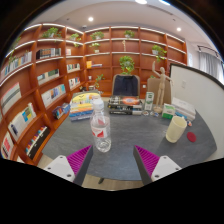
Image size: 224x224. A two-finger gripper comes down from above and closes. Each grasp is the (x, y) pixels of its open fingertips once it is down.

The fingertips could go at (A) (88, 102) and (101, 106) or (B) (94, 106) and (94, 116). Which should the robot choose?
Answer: B

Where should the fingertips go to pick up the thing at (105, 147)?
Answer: [[91, 111], [106, 111]]

